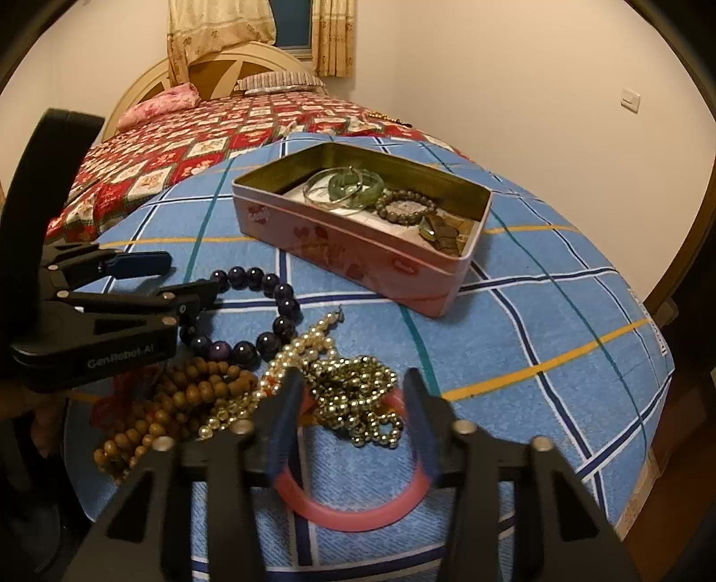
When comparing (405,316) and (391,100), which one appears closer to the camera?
(405,316)

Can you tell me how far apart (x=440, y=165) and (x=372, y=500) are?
0.408 metres

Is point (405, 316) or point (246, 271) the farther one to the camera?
point (246, 271)

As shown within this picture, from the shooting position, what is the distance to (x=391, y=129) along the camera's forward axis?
0.519 meters

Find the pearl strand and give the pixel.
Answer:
(287, 353)

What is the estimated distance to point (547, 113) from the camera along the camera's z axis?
0.783m

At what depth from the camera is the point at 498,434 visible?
0.391ft

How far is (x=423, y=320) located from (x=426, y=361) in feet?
0.103

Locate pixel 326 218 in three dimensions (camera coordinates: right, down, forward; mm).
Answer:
(-14, -57, 173)

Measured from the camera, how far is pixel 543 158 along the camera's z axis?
0.926 metres

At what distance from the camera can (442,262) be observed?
14.7cm

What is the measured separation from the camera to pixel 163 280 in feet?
0.596

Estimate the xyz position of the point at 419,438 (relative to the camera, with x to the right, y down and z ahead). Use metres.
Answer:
(0.024, 0.045, 0.084)

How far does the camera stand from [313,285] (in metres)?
0.189

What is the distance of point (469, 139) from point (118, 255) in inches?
71.37

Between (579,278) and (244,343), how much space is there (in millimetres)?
305

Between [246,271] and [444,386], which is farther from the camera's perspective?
[246,271]

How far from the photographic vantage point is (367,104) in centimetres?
199.9
